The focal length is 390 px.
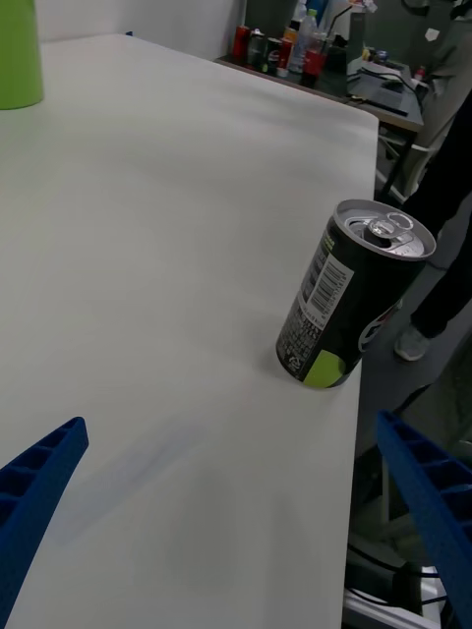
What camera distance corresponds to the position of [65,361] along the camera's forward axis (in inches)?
8.58

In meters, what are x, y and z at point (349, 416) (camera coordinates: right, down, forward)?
(0.069, 0.059, 0.229)

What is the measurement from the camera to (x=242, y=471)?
19.1 centimetres

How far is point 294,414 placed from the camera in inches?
8.75

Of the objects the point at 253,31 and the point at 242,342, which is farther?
the point at 253,31

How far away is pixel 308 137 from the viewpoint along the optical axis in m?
0.605

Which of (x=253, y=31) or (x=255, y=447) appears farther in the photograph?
(x=253, y=31)

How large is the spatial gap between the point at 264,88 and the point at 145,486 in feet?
2.646

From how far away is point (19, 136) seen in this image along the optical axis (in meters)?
0.407

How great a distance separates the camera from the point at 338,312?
0.657ft

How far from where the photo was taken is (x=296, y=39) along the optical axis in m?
1.477

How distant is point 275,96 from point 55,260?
0.640 metres

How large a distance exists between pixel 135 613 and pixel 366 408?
1360mm

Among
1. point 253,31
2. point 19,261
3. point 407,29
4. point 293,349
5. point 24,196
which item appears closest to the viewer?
point 293,349

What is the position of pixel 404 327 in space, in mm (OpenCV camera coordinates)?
(776, 51, 1756)

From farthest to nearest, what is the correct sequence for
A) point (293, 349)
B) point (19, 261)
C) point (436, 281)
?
point (436, 281) > point (19, 261) > point (293, 349)

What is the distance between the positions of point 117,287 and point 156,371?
0.079 metres

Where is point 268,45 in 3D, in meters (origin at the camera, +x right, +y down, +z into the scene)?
(0.127, -0.998, 1.410)

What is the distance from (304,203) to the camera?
0.425 metres

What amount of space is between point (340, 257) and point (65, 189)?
0.280 m

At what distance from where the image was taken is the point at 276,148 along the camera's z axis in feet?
1.760

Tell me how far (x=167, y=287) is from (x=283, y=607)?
199mm

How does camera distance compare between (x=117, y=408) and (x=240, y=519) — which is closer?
(x=240, y=519)
